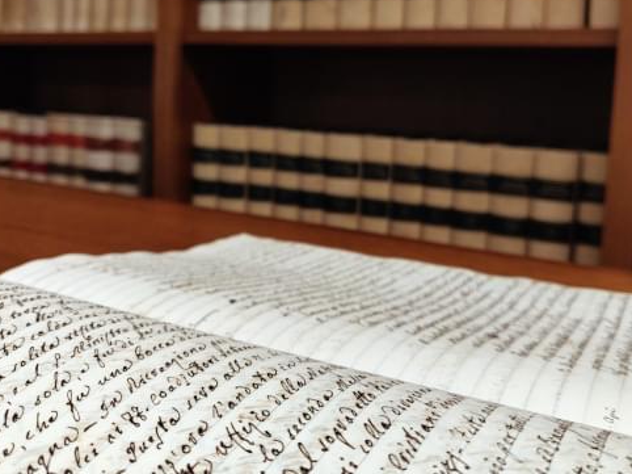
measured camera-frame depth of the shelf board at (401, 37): 2.33 m
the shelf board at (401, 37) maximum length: 0.85 m
